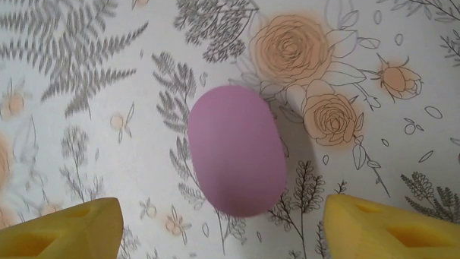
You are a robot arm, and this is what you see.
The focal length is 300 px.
Query: Tell me the along-axis distance from the gripper's tips to the pink charging case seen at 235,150. In mm, please. No need to be exact. Say it as you would aloud.
Result: Thirty-nine millimetres.
Query: For the pink charging case, what's the left/right correction for the gripper in mm? No need to be exact. Say it as you would aloud.
Result: Right by six millimetres.
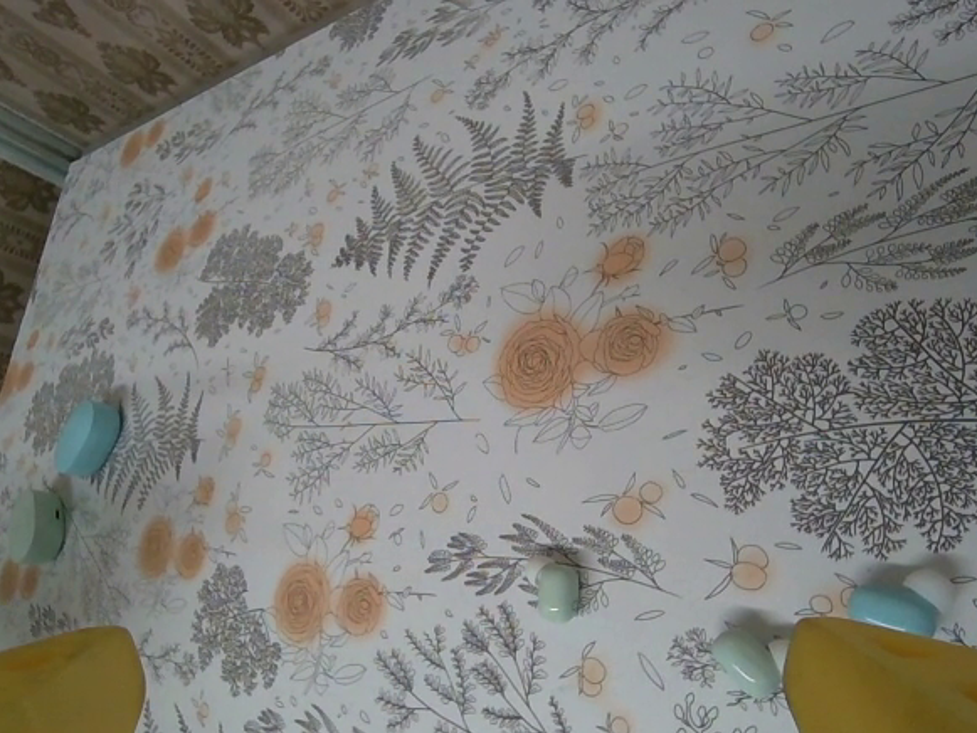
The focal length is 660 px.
Query: Tell me the along-axis distance from the gripper's tips to the mint earbud seen at 557,589. In mm, please. No need to be exact. Say it as you would aloud.
Result: One hundred twenty-four millimetres.
Query: For the mint earbud seen at 557,589, what's the left/right correction for the gripper in mm? No need to be exact. Say it as you would aloud.
Result: Right by thirty-eight millimetres.
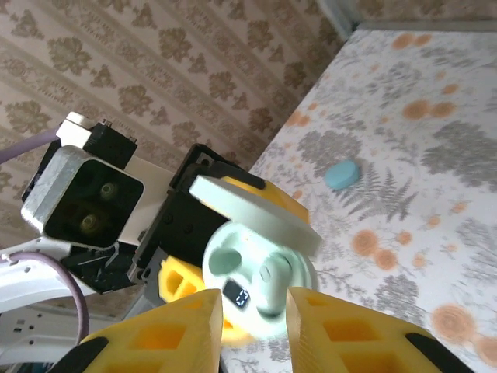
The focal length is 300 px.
Query: Tell me the along-axis distance from the gripper's tips to the seated earbud seen at 265,273. In mm, please. No need to be exact. Say it as you would aloud.
Result: Twenty-four millimetres.
Query: For the seated earbud seen at 265,273, what's the left/right correction for the gripper in mm? No need to be exact. Say it as you would aloud.
Result: Right by five millimetres.
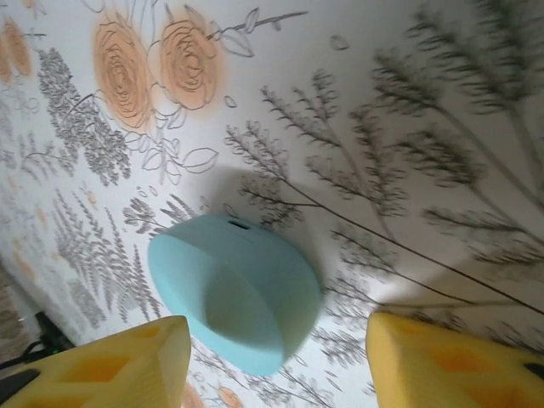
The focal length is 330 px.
Query: For the teal case seen at 234,302, what's the left/right correction for the gripper in mm? No need to be exact. Say it as you would aloud.
Result: Left by twelve millimetres.
